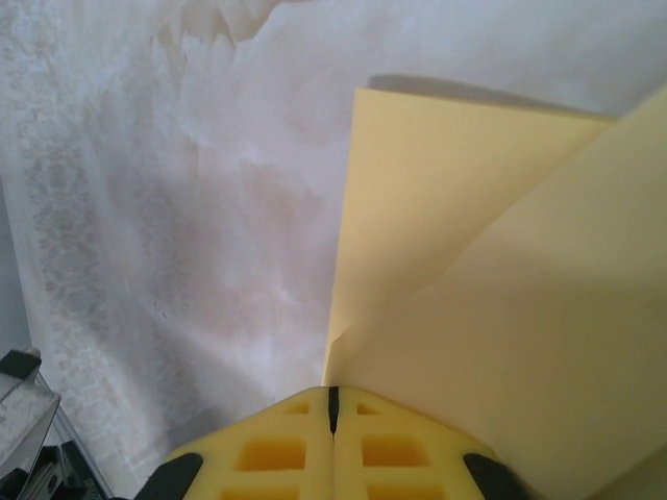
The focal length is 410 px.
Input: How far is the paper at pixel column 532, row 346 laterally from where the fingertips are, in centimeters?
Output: 3.0 centimeters right, more or less.
